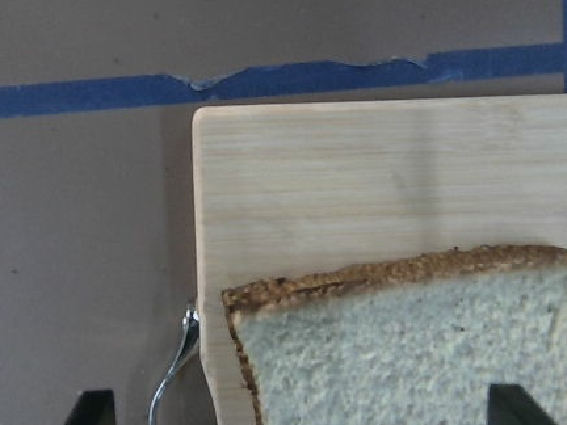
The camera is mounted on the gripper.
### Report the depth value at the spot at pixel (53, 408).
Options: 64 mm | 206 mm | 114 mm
206 mm

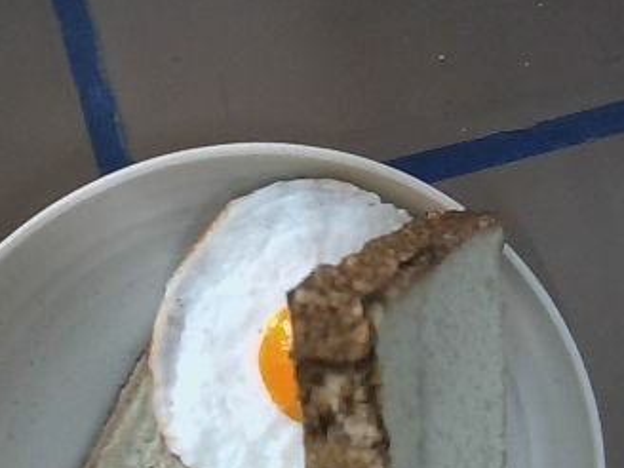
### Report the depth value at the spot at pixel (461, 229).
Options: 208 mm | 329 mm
208 mm

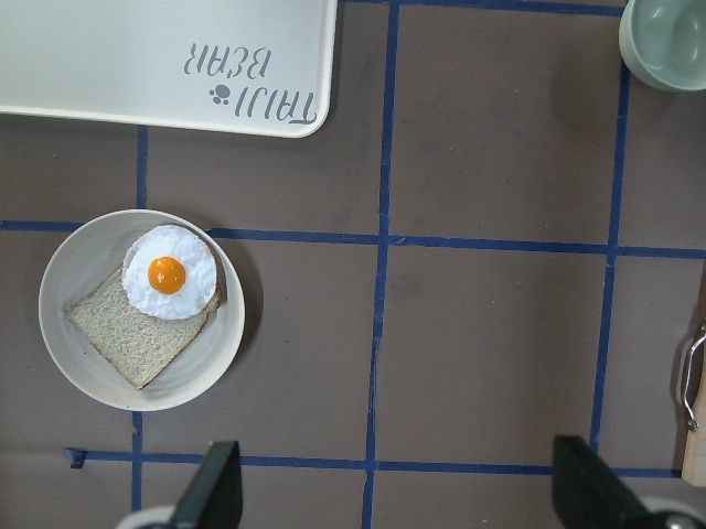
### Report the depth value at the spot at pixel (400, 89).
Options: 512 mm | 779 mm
512 mm

